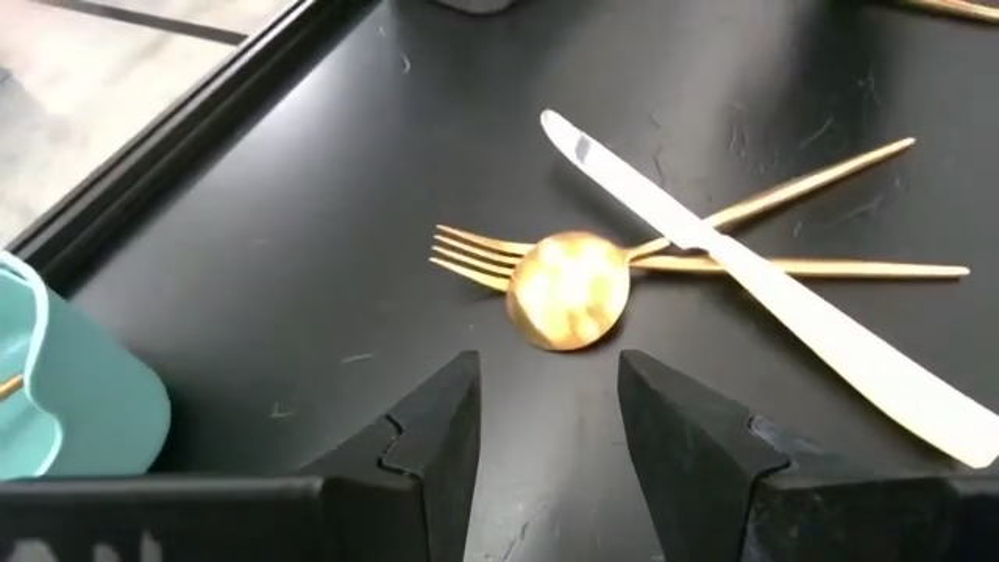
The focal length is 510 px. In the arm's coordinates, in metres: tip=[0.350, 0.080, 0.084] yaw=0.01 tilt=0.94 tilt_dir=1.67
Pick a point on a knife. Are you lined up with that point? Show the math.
Knife: at (927, 406)
Going straight down, the gripper lands at: (563, 472)
Error right in the image ≈ 0.124 m
Error up in the image ≈ 0.015 m
Image right, in the arm's axes = (cos(yaw), sin(yaw)) = (cos(0.01), sin(0.01)) = (1.000, 0.010)
Image up, in the arm's axes = (-sin(yaw), cos(yaw)) = (-0.010, 1.000)
Move = error right × image right + error up × image up = 0.124 × (1.000, 0.010) + 0.015 × (-0.010, 1.000) = (0.124, 0.016) m
New position = tip + move = (0.350, 0.080) + (0.124, 0.016) = (0.474, 0.096) m
Length of the move = √(0.124² + 0.016²) = 0.125 m
Lined up (within 0.02 m)? 0.125 ≥ 0.02, so no
